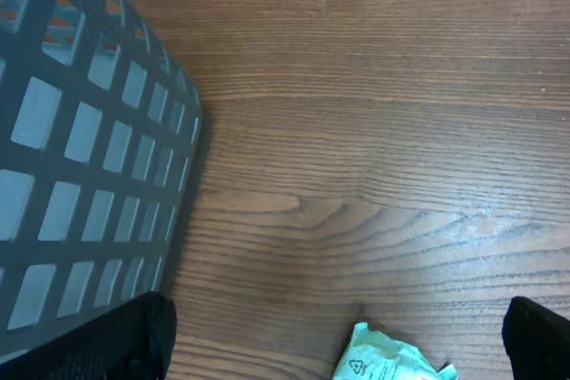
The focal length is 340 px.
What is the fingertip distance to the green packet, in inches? 6.4 inches
